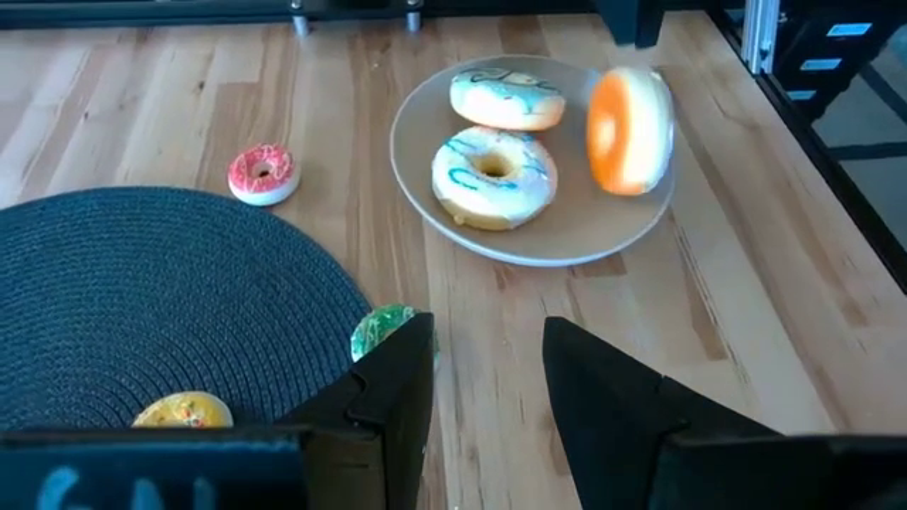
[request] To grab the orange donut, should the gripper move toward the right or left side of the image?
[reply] right
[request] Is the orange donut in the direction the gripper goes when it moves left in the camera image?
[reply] no
